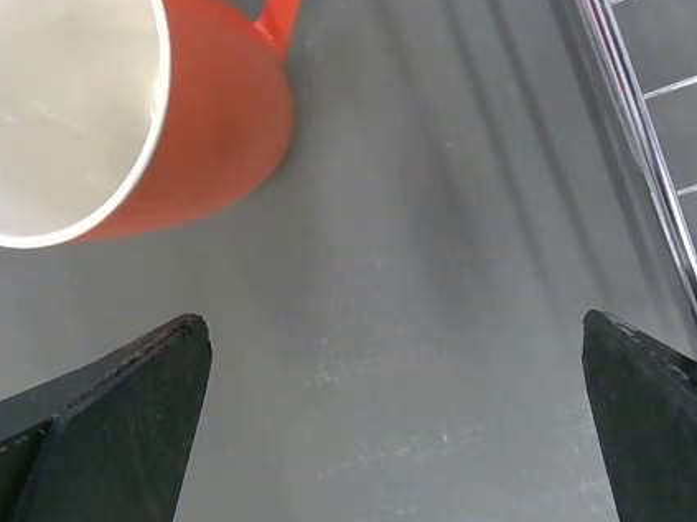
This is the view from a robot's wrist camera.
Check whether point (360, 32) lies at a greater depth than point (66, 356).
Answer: No.
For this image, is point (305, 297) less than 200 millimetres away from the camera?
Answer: No.
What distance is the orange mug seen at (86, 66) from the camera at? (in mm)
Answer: About 217 millimetres.
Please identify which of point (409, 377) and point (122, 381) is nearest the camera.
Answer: Point (122, 381).
